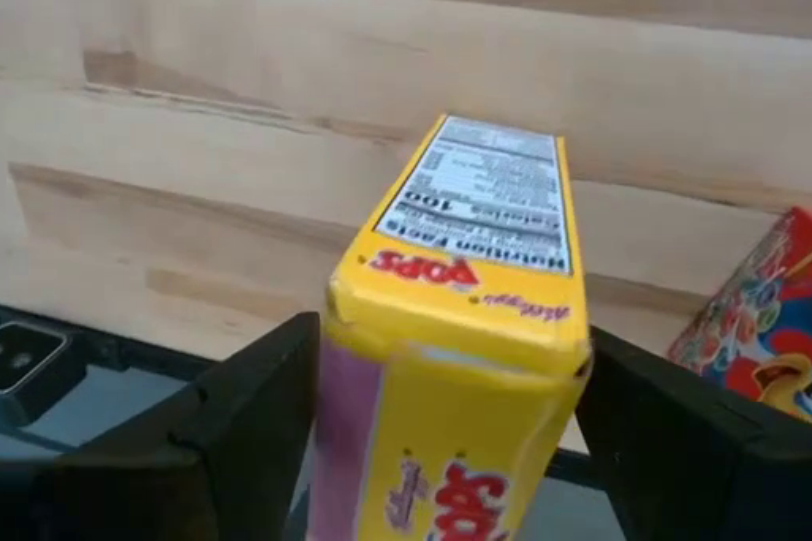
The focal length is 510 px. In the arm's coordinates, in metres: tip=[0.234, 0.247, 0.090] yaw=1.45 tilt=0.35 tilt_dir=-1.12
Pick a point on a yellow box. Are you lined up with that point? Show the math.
Yellow box: pixel (470, 344)
Going straight down, the gripper lands at: (441, 344)
Gap right in the image: about 0.008 m
Gap up in the image: about 0.023 m
Image right, in the arm's axes = (cos(yaw), sin(yaw)) = (cos(1.45), sin(1.45)) = (0.121, 0.993)
Image up, in the arm's axes = (-sin(yaw), cos(yaw)) = (-0.993, 0.121)
Move = gap right * image right + gap up * image up = 0.008 * (0.121, 0.993) + 0.023 * (-0.993, 0.121) = (-0.022, 0.011) m
Target = tip + move = (0.234, 0.247) + (-0.022, 0.011) = (0.212, 0.258) m
Distance to move = sqrt((-0.022)^2 + 0.011^2) = 0.025 m
Lined up (within 0.02 m)? 0.025 >= 0.02, so no
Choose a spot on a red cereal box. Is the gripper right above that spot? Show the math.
Red cereal box: pixel (793, 344)
Going straight down, the gripper lands at: (441, 344)
Gap right in the image: about 0.090 m
Gap up in the image: about -0.022 m
Image right, in the arm's axes = (cos(yaw), sin(yaw)) = (cos(1.45), sin(1.45)) = (0.121, 0.993)
Image up, in the arm's axes = (-sin(yaw), cos(yaw)) = (-0.993, 0.121)
Move = gap right * image right + gap up * image up = 0.090 * (0.121, 0.993) + (-0.022) * (-0.993, 0.121) = (0.033, 0.087) m
Target = tip + move = (0.234, 0.247) + (0.033, 0.087) = (0.267, 0.334) m
Distance to move = sqrt(0.033^2 + 0.087^2) = 0.093 m
Lined up (within 0.02 m)? 0.093 >= 0.02, so no
